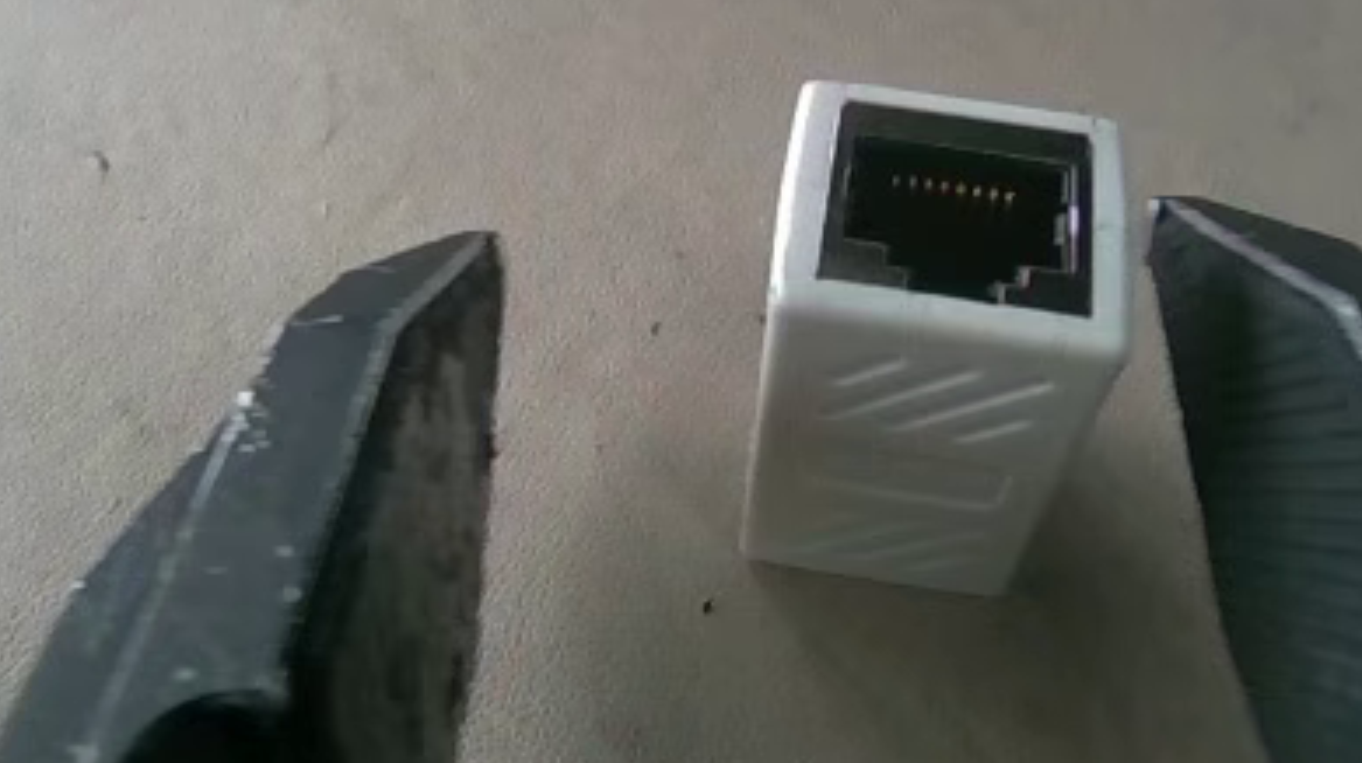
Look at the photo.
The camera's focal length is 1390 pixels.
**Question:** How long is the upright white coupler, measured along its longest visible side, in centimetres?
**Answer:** 3.6

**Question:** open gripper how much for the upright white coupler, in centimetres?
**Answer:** 2.1

